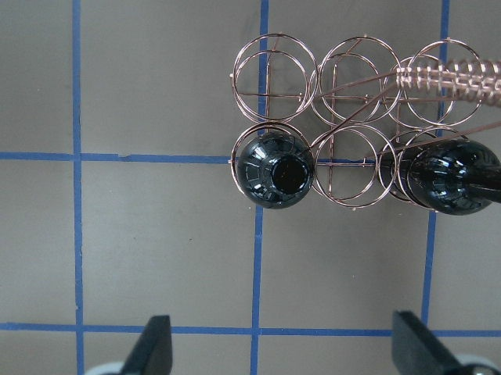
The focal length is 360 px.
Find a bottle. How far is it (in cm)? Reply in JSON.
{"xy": [275, 167], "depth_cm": 23.1}
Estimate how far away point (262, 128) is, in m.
0.43
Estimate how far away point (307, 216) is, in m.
0.49
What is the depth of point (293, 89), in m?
0.48
